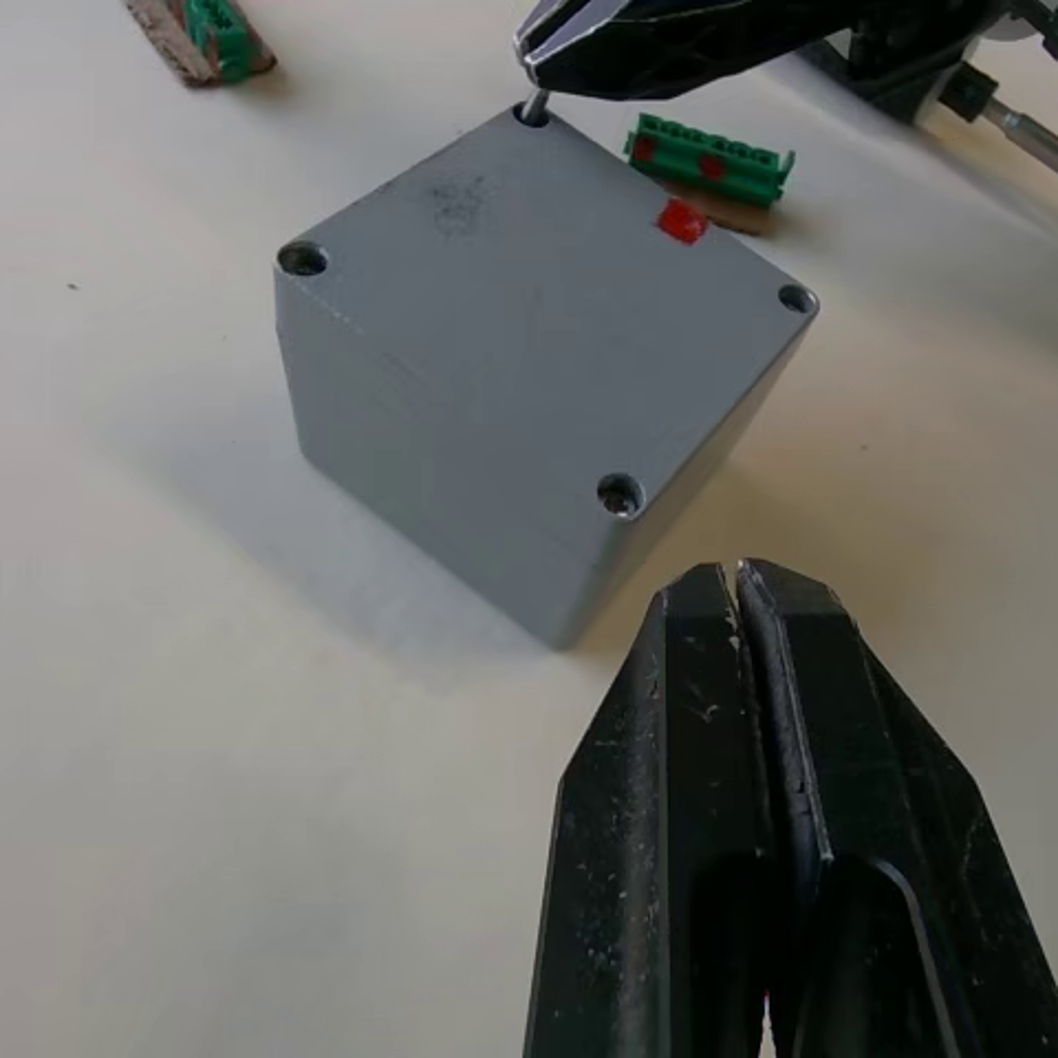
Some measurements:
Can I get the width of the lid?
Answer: Best guess: 7 cm.
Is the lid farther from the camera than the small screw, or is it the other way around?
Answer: The farther one is the small screw.
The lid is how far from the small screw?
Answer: It's about 6 cm.
